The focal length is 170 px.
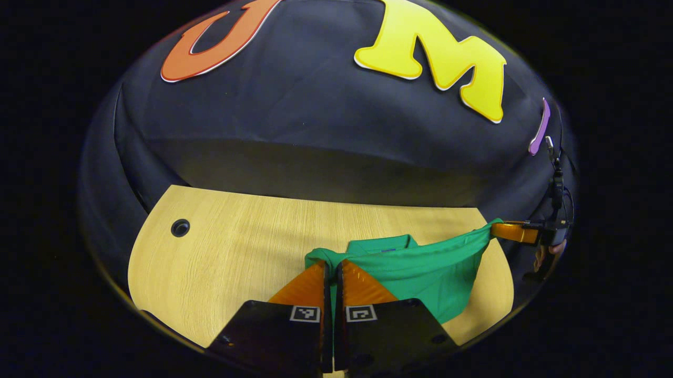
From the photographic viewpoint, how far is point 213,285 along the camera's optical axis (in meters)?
0.22

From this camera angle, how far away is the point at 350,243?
369mm

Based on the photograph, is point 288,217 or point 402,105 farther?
point 288,217

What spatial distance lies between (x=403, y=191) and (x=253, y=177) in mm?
384

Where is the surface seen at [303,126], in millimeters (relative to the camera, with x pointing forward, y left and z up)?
(286, 59, 138)

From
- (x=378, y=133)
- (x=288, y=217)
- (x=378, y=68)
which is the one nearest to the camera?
(x=378, y=68)

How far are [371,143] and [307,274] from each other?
0.29 metres

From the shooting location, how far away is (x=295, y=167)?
34.4 centimetres

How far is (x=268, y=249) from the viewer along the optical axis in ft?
1.06

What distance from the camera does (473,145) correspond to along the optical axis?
31.3cm

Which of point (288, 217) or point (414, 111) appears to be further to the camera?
point (288, 217)

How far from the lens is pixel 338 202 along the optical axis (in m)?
0.47

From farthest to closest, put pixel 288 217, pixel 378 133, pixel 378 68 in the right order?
pixel 288 217 → pixel 378 133 → pixel 378 68

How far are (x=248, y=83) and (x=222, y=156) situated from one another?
0.18 m

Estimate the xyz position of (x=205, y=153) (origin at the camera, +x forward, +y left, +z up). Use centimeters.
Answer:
(28.7, 29.2, 10.1)

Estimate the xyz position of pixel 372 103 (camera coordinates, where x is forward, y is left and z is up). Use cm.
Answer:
(26.6, -6.9, 18.6)

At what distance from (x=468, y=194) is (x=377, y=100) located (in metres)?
0.51

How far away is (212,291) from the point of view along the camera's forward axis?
207 millimetres

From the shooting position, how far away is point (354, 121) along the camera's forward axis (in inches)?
11.30

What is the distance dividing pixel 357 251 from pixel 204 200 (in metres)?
0.43

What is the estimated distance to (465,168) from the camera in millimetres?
369

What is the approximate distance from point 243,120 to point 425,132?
14.64 inches

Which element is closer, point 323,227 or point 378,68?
point 378,68
